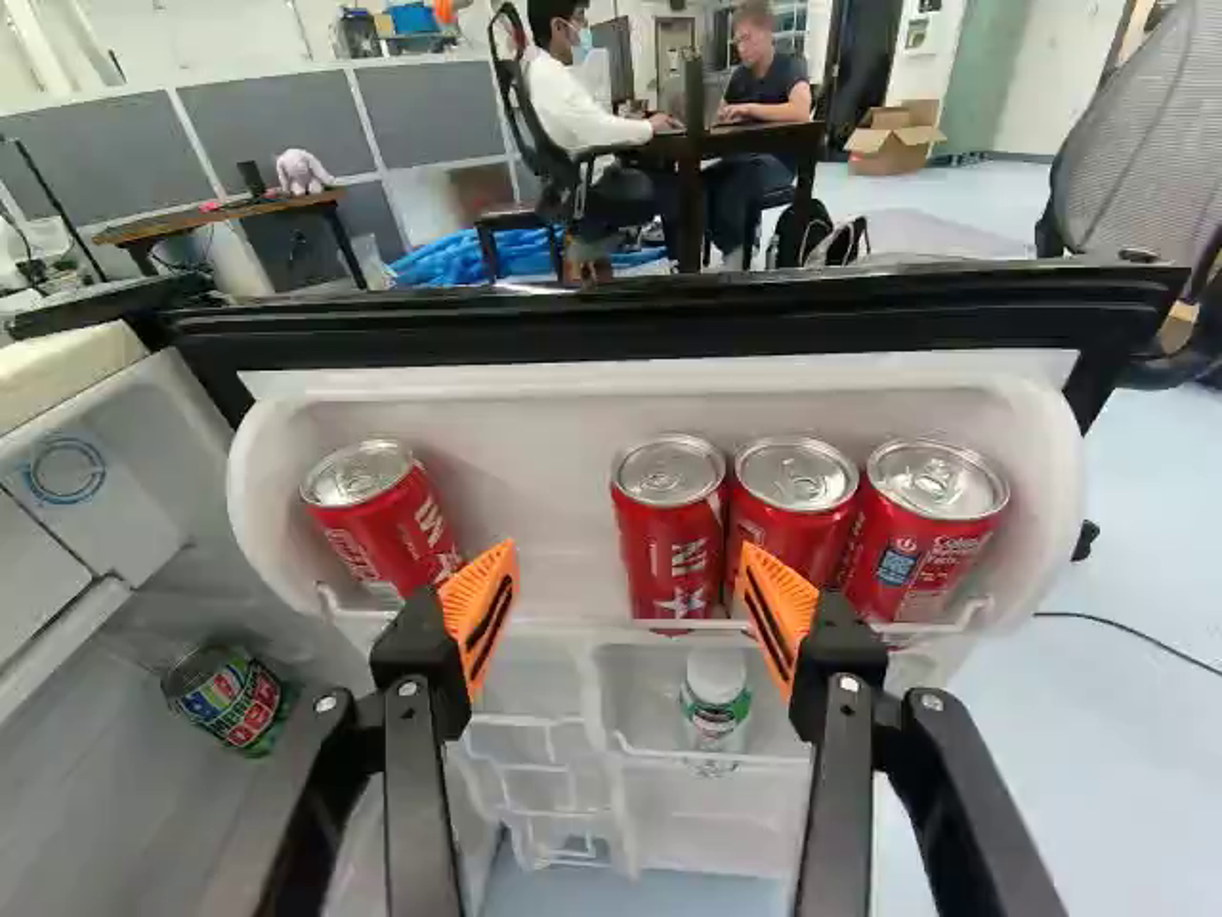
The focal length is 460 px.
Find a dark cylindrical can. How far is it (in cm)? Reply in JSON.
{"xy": [669, 482], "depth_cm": 21.3}
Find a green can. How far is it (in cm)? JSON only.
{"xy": [218, 686], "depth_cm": 37.6}
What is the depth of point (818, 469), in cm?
21.1
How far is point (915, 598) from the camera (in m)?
0.21
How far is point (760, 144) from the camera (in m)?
1.97
